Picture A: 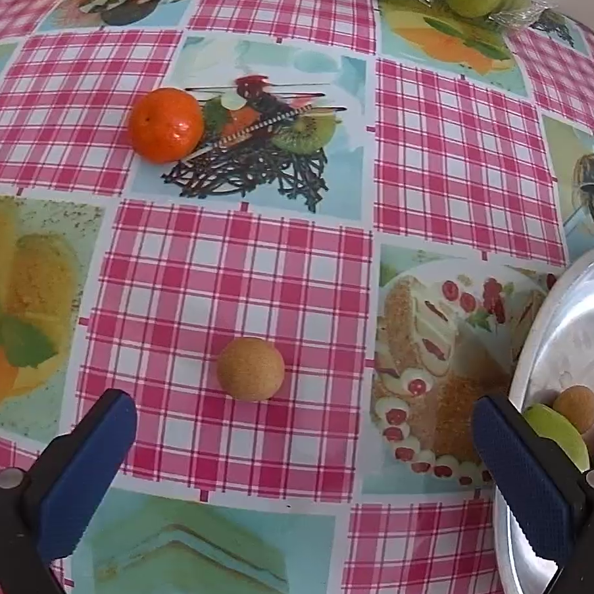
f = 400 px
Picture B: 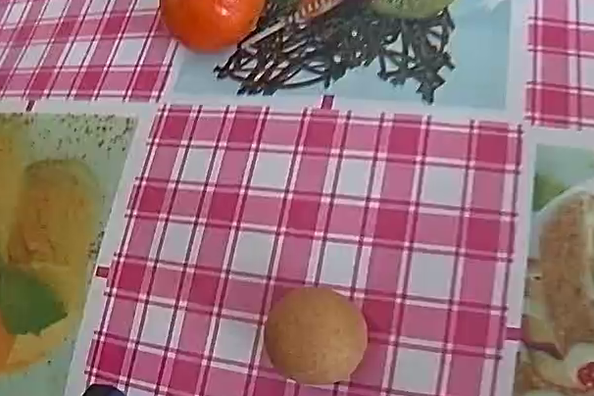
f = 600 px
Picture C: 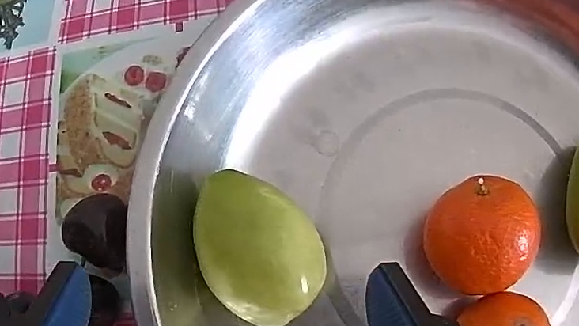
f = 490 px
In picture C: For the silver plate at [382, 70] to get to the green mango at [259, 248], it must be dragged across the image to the left.
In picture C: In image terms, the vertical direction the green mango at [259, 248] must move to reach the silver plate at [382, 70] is up.
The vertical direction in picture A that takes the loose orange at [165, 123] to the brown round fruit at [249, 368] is down.
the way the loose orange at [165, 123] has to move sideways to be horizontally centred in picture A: right.
